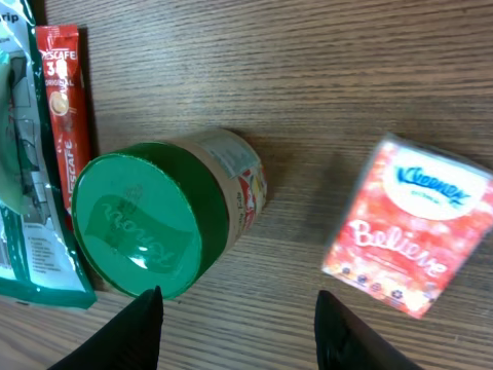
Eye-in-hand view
Which side of the image has the red-and-white Kleenex tissue pack near <431, 200> in it, right or left?

right

Would a leftward sideways sweep of the gripper, in the camera's view, be the direction that could clip the red-and-white Kleenex tissue pack near <431, 200>?

no

